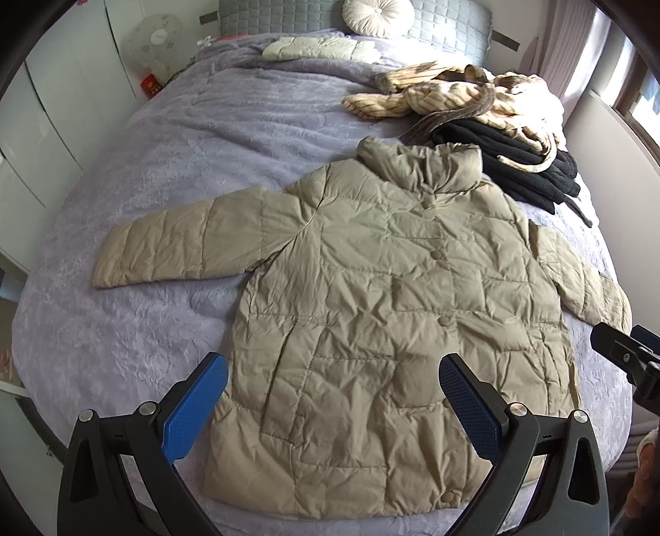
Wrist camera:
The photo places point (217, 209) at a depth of forty-one centimetres.
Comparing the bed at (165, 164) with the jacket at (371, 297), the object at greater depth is the bed.
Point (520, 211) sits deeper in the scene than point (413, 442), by seventeen centimetres.
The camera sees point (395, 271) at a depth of thirty-six centimetres.
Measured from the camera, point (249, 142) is fifty-four centimetres away.
